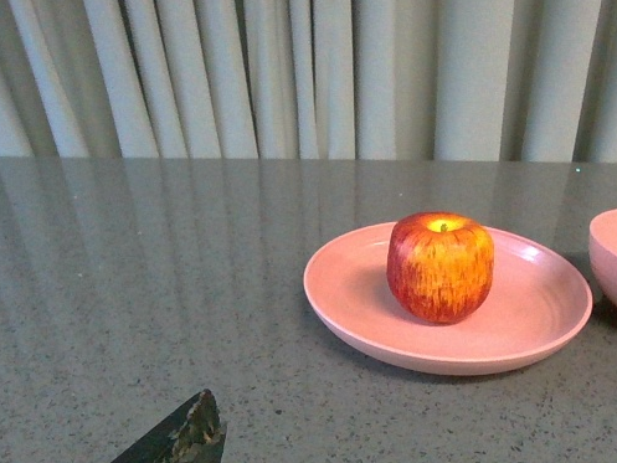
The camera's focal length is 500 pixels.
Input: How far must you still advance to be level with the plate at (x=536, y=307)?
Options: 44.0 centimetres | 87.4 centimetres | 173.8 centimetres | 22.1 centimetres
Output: 22.1 centimetres
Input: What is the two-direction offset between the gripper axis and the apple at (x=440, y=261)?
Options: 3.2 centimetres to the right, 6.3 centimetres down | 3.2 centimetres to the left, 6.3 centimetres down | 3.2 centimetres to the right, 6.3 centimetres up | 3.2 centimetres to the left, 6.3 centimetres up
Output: 3.2 centimetres to the right, 6.3 centimetres down
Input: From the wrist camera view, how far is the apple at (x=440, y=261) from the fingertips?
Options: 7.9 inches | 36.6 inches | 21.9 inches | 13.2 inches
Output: 7.9 inches
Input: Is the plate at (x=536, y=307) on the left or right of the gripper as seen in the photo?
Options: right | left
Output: right
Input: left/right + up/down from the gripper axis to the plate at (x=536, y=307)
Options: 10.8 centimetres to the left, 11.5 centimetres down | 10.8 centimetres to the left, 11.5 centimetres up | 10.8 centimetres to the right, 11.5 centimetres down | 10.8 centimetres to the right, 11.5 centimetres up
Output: 10.8 centimetres to the right, 11.5 centimetres down
